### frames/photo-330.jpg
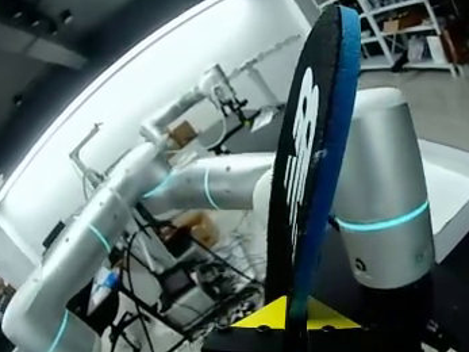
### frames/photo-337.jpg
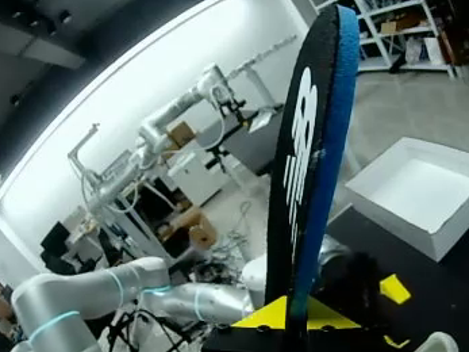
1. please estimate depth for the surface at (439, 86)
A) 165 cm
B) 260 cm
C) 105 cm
B)
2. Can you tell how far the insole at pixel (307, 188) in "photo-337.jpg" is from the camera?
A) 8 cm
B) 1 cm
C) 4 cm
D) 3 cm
A)
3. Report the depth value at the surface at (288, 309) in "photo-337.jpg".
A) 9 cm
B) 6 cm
A)
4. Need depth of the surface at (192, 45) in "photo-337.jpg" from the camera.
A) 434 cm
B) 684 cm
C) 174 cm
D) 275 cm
A)
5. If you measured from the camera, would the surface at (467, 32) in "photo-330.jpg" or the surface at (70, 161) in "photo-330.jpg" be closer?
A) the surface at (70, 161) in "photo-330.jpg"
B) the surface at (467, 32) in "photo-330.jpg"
B)
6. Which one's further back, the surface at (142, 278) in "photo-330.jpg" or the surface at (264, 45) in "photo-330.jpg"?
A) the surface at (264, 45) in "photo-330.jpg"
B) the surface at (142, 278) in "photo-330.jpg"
A)
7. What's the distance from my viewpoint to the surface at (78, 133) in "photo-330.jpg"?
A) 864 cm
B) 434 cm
B)
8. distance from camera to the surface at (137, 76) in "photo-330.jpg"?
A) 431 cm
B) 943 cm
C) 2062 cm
A)
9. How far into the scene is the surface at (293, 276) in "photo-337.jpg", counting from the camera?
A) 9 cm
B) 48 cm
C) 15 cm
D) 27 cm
A)
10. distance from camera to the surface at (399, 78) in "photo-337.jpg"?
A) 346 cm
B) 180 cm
A)
